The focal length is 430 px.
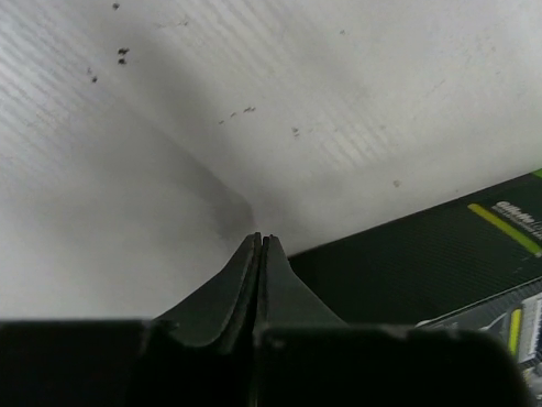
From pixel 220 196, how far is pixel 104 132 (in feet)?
0.147

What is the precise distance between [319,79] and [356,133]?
1.04 inches

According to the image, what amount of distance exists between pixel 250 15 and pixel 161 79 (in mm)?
34

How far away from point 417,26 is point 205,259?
0.115 meters

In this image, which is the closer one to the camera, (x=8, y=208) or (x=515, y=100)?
(x=8, y=208)

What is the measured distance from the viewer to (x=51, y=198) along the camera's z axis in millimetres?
141

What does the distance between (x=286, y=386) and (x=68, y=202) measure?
0.132 m

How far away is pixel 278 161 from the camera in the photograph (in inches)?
6.20

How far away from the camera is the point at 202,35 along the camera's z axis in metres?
0.130

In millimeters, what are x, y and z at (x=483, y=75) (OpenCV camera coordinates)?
(82, -50, 164)

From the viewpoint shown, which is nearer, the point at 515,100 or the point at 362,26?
the point at 362,26

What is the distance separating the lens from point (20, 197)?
13.8 centimetres

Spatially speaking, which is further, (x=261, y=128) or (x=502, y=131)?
(x=502, y=131)

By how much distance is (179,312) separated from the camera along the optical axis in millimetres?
83

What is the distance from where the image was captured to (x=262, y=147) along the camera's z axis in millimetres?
153

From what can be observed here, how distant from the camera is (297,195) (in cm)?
16.7

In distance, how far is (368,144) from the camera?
16.5 centimetres

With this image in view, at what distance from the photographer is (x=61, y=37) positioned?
120 millimetres

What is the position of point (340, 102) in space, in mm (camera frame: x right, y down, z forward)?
(25, -36, 153)

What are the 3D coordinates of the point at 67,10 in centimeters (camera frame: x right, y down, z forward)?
(-5.6, -5.3, 11.7)
